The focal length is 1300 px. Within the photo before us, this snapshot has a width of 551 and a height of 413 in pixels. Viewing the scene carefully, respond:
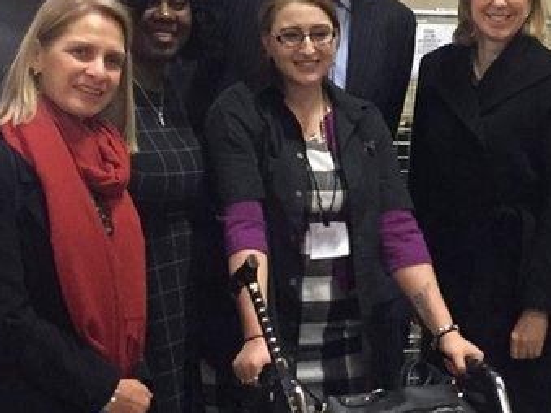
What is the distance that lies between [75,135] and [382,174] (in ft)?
2.16

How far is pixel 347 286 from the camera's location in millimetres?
2641

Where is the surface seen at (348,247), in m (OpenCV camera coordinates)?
(0.15, 0.08, 2.63)

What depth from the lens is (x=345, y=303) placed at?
265cm

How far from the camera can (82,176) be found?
234cm

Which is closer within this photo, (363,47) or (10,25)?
(363,47)

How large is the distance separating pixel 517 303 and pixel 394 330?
0.33m

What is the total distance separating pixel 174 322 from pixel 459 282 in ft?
2.31

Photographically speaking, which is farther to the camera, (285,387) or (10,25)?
(10,25)

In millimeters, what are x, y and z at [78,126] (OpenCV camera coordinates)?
(-350, -145, 2389)

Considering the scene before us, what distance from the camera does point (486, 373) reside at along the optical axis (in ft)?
8.03

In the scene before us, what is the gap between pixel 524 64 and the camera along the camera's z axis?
2901 mm

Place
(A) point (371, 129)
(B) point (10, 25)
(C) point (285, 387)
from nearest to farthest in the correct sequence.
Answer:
(C) point (285, 387) < (A) point (371, 129) < (B) point (10, 25)

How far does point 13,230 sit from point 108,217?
19cm

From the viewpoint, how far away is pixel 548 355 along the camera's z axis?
9.71 ft

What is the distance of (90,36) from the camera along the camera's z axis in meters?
2.37

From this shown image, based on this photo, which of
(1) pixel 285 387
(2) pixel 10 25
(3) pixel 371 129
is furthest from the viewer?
(2) pixel 10 25

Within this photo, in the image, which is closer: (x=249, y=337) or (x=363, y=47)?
(x=249, y=337)

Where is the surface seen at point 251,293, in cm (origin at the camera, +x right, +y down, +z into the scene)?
(-4, 16, 243)

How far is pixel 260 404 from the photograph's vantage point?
2.42 meters

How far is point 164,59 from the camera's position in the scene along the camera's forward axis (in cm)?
276

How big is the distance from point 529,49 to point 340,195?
0.63m

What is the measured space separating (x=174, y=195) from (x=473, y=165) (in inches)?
28.4
